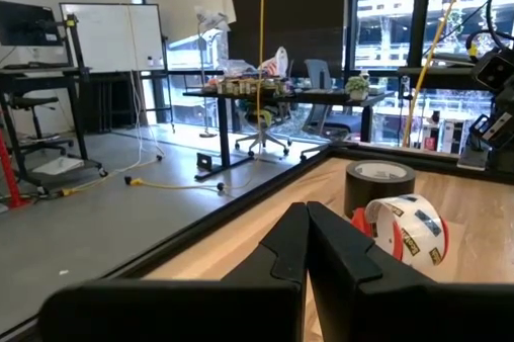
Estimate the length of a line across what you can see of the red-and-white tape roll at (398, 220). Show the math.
Physical size ≈ 9.4 cm
Edge pixels: (376, 200), (443, 258)
Size in the image = √((443 − 376)² + (258 − 200)²) = 89 px
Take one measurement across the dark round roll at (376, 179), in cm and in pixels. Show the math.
Physical size ≈ 11.4 cm
Edge pixels: (345, 192), (409, 166)
Size in the image = √((409 − 345)² + (192 − 166)²) = 69 px
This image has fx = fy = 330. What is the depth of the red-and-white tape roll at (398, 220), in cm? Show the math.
Distance = focal length × physical size / size in the image = 330 × 9.4 / 89 = 34.9 cm
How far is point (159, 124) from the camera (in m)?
5.53
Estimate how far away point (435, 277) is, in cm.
38.1
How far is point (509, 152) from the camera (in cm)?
64.2
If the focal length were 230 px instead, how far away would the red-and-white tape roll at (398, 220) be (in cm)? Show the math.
Distance = focal length × physical size / size in the image = 230 × 9.4 / 89 = 24.3 cm
